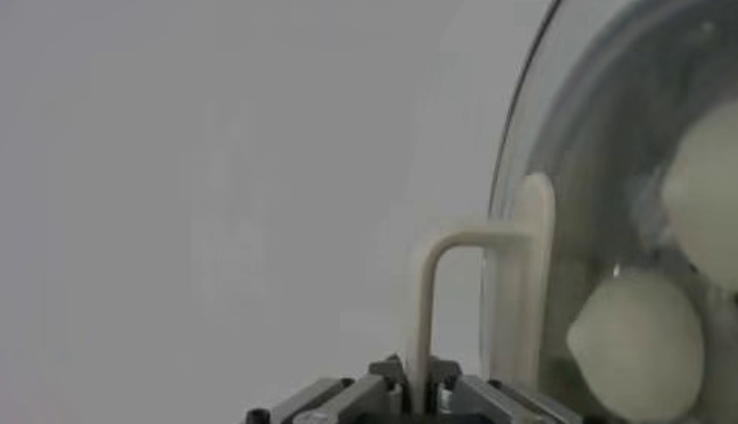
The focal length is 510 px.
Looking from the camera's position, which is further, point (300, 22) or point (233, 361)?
point (233, 361)

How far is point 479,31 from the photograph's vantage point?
0.462 m

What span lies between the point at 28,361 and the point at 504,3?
1.813ft

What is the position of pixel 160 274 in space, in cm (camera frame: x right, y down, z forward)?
(-19.3, 5.8, 48.1)

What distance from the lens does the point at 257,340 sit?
0.492 m

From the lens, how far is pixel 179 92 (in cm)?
46.1

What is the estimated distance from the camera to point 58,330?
48.7 cm

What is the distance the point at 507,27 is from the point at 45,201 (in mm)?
445

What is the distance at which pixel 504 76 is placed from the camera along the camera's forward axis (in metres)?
0.467

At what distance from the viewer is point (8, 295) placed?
48.3 cm

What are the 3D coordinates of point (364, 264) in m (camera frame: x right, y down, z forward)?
(-0.004, 0.050, 0.485)

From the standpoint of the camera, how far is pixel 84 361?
0.491 meters

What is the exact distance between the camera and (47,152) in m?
0.469

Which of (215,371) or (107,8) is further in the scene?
(215,371)

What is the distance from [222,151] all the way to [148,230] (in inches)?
3.97

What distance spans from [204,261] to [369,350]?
178mm

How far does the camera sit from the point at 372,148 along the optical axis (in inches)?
18.59

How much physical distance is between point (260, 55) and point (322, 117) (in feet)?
0.246

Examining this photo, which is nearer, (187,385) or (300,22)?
(300,22)

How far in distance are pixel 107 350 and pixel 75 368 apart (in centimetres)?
3.7

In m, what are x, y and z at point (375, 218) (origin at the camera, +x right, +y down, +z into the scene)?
(0.006, 0.006, 0.480)
